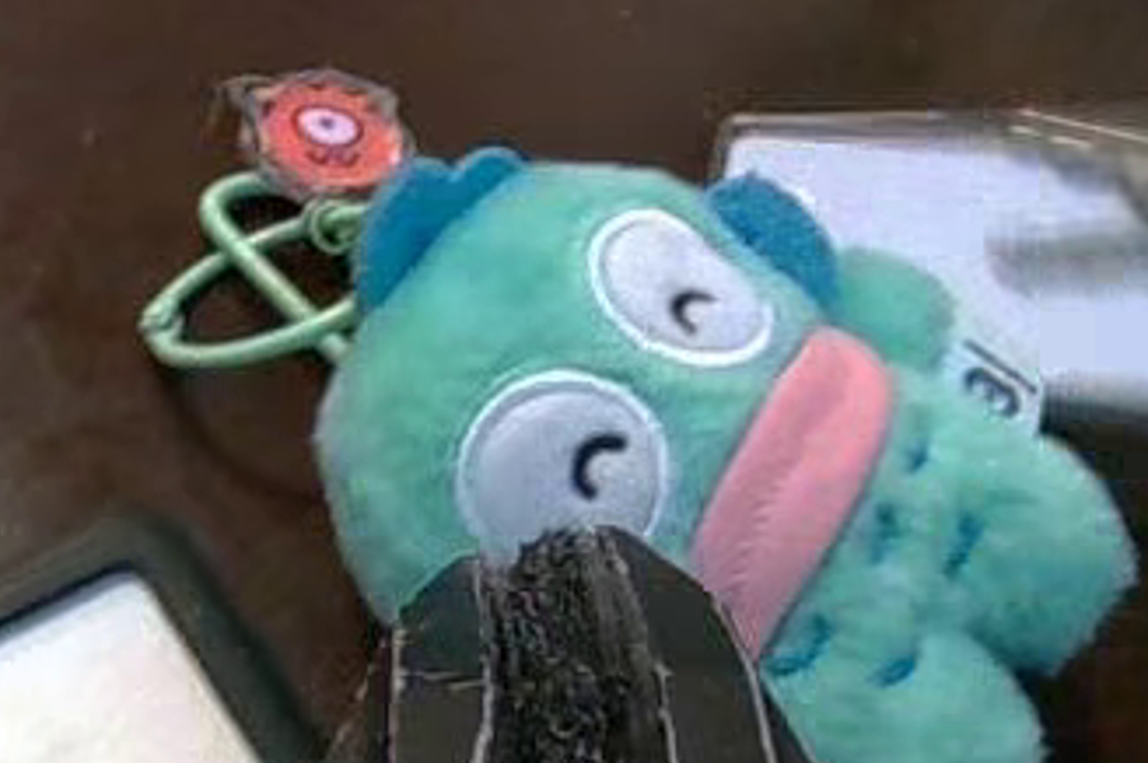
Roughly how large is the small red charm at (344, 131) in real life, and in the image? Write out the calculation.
Actual size ~ 2.6 cm
Edge pixels: (241, 143), (401, 125)
Size in pixels = sqrt((401 - 241)**2 + (143 - 125)**2) = 161 px
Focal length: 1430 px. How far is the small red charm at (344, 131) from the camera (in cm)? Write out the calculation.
Depth = focal length * actual size / size in pixels = 1430 * 2.6 / 161 = 23.1 cm
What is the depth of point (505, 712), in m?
0.08
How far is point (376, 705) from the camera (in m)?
0.09
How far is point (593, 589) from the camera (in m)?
0.09
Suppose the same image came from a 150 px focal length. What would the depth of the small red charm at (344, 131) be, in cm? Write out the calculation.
Depth = focal length * actual size / size in pixels = 150 * 2.6 / 161 = 2.4 cm
